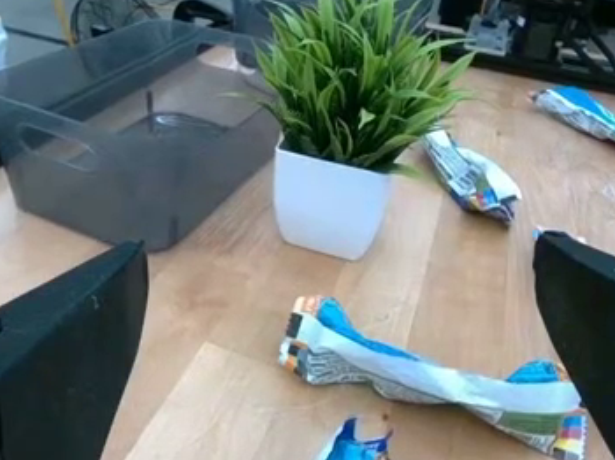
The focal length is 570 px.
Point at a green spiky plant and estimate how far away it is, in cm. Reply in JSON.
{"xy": [359, 78], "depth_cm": 29.4}
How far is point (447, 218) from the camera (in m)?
0.39
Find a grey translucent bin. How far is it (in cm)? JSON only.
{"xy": [132, 139], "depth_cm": 29.2}
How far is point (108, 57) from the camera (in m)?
0.43
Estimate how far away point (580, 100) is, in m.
0.57
